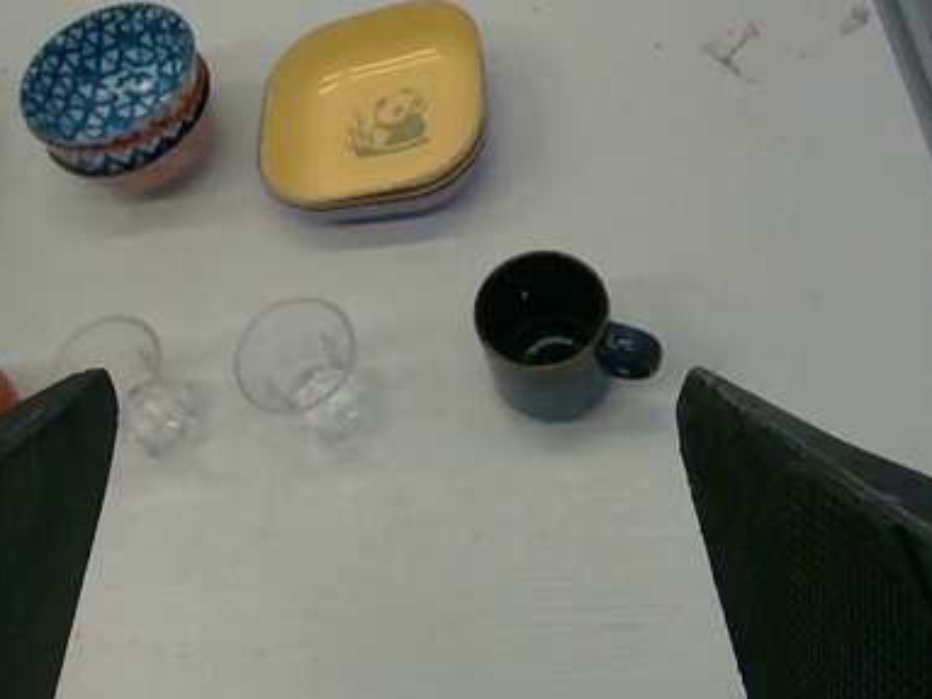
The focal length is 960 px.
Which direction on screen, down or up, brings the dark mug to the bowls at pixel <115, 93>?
up
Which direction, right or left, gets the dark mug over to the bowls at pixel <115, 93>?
left
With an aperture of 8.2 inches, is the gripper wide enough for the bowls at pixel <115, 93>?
yes
